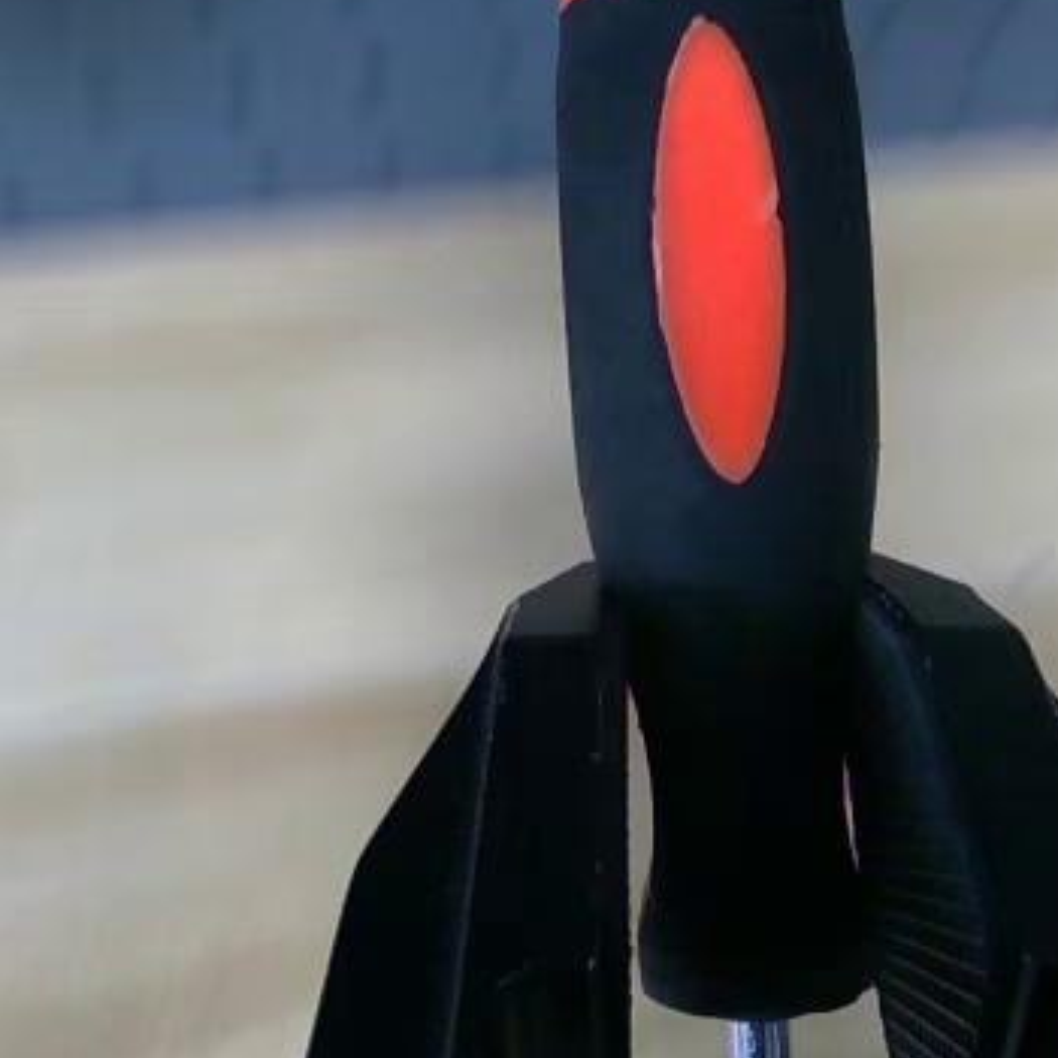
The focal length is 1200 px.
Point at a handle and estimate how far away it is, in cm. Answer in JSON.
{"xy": [717, 367], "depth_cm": 8.6}
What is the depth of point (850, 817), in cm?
9.1
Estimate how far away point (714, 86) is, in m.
0.085
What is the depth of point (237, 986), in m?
0.179
